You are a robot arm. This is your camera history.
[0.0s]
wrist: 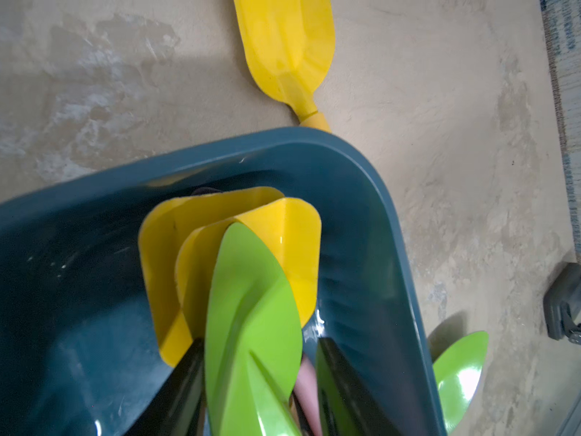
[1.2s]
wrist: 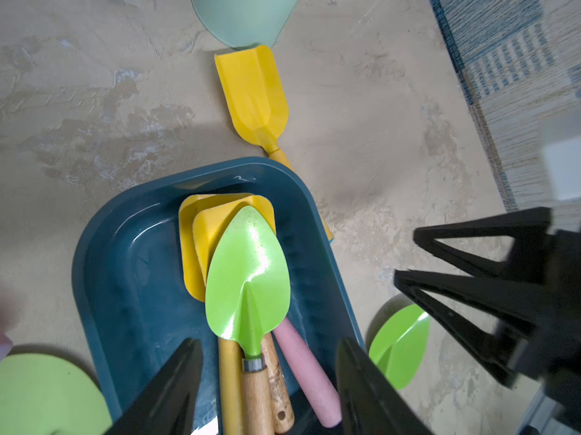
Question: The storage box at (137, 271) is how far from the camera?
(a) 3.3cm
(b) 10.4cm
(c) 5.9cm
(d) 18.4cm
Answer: d

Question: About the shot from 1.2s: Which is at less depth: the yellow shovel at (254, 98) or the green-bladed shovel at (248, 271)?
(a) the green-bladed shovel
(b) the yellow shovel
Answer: a

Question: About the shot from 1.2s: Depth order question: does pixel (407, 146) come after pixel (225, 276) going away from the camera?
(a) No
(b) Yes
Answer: b

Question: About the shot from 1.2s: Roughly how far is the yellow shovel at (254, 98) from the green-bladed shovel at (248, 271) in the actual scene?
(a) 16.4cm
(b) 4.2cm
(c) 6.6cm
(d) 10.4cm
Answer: a

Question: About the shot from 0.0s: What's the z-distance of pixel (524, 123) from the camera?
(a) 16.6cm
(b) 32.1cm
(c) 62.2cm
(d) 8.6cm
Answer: b

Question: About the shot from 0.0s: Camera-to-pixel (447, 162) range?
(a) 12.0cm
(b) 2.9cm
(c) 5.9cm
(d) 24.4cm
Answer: d

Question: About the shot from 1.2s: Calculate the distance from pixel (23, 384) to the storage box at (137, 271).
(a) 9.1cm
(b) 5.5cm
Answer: a

